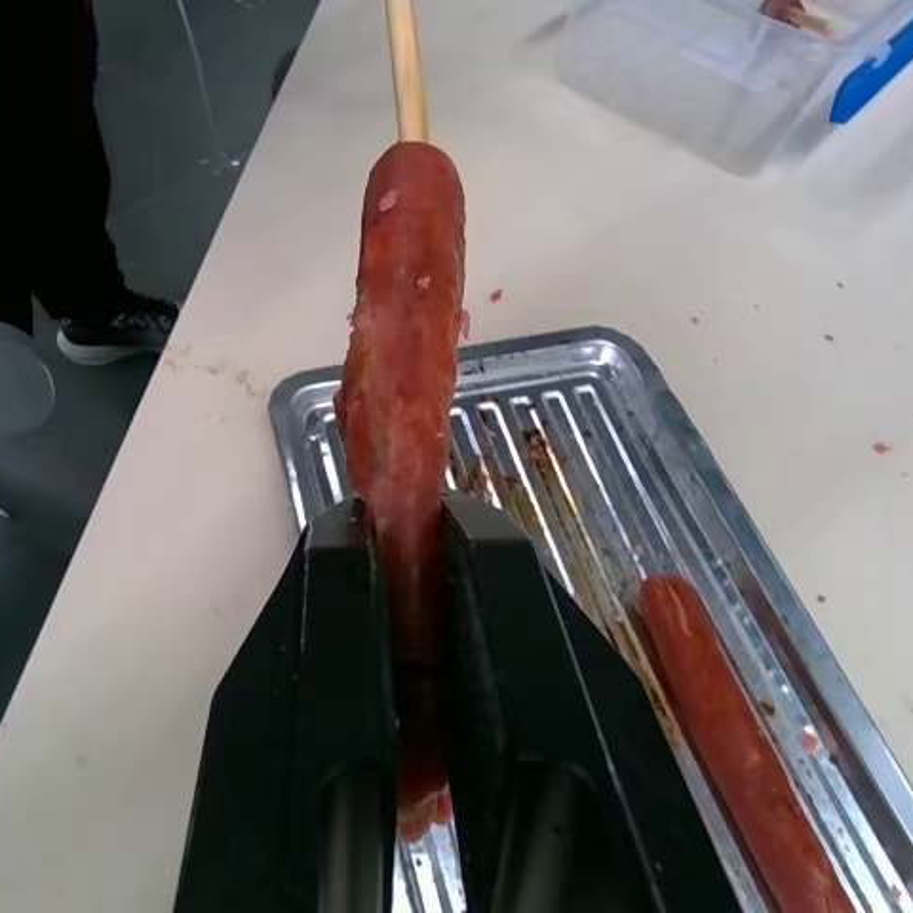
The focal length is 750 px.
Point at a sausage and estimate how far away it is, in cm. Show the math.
Position in the image: (733, 746)
Edges: (706, 767), (767, 737)
Span in pixels = sqrt((767 - 706)**2 + (767 - 737)**2) = 68 px
Physical span ~ 1.7 cm
Distance = focal length * physical span / span in pixels = 750 * 1.7 / 68 = 18.8 cm
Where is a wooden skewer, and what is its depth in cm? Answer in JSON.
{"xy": [404, 37], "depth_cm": 13.2}
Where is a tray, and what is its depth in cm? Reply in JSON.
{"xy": [573, 436], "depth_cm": 25.1}
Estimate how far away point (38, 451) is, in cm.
40.0
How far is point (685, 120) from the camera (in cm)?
34.9
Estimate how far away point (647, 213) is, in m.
0.328
